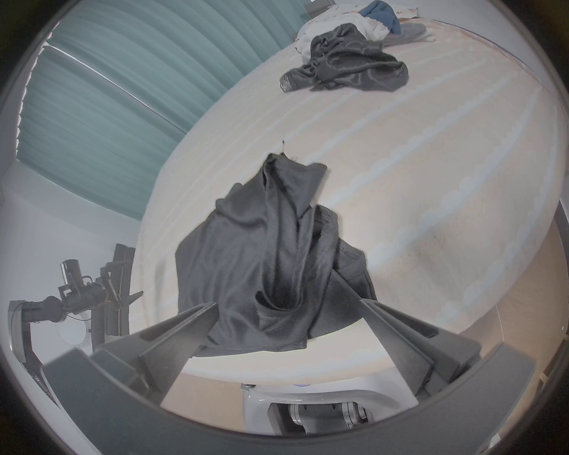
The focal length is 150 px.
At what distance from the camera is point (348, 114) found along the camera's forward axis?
19.4cm

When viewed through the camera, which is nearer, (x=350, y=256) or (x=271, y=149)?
(x=350, y=256)

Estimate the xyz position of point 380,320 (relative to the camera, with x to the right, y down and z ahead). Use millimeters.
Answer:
(49, 47, 63)

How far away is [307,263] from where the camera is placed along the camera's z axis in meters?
0.14

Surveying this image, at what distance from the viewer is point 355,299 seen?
111 millimetres

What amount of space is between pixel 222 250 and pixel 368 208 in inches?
7.66

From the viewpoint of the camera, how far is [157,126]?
1067 mm

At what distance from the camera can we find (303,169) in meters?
0.19

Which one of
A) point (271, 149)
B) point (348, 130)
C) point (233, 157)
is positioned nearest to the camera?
point (348, 130)

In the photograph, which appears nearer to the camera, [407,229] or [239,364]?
[407,229]

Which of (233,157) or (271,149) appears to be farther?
(233,157)

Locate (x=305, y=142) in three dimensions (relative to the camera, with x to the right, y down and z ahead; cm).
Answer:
(3.4, -13.5, 22.0)

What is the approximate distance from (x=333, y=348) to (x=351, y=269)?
0.249 ft

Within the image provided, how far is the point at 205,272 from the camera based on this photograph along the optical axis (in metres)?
0.21

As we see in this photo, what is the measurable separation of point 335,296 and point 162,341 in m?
0.12

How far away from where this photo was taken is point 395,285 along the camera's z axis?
0.11m

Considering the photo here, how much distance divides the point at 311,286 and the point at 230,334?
0.345 ft

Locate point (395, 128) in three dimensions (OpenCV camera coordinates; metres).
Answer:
(0.141, -0.127, 0.147)

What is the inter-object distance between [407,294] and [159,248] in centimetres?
63.7

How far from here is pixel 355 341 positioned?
4.25 inches

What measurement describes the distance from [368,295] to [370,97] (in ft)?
0.94

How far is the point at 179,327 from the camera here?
55mm

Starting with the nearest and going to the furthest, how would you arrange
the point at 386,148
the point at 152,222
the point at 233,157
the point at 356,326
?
1. the point at 356,326
2. the point at 386,148
3. the point at 233,157
4. the point at 152,222
